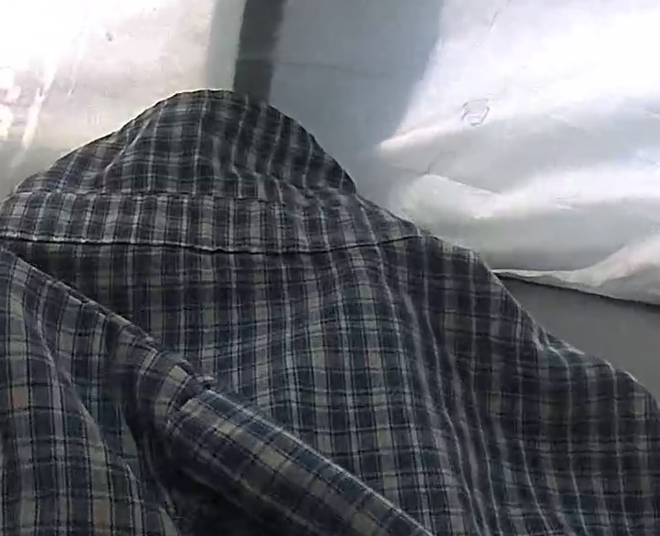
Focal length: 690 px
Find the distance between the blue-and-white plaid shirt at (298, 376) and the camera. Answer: Its depth is about 20.1 cm.
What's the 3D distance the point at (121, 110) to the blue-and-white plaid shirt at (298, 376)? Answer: About 16.8 cm apart.
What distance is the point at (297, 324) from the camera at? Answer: Around 21.8 cm.
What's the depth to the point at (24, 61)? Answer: The camera is 28.5 cm from the point at (24, 61).
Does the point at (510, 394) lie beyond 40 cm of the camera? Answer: nope
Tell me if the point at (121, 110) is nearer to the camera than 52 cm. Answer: yep
